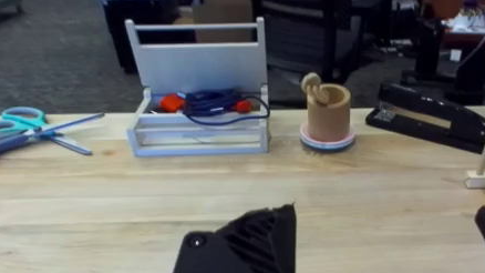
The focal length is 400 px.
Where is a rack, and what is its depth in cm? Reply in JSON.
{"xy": [186, 68], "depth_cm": 59.8}
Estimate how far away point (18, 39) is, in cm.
382.5
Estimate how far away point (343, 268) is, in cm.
38.9
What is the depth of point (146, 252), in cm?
40.9
